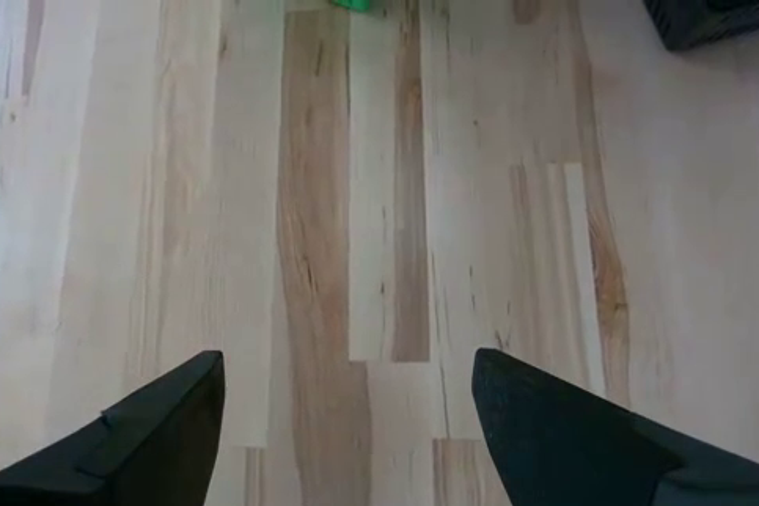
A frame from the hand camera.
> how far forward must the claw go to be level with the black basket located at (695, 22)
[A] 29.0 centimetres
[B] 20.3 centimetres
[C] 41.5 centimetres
[B] 20.3 centimetres
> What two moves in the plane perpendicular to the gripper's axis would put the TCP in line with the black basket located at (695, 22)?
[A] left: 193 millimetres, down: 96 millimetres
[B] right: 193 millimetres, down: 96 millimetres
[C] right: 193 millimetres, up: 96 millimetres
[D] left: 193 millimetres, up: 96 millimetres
[C] right: 193 millimetres, up: 96 millimetres
